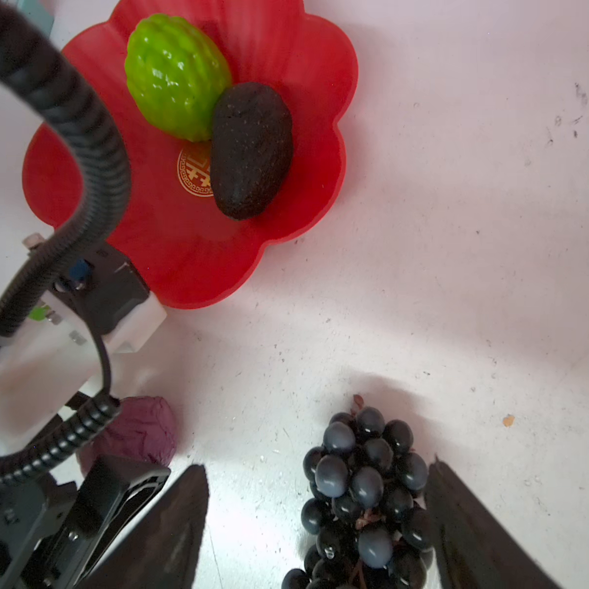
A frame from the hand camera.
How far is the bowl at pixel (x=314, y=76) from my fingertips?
~9.9 in

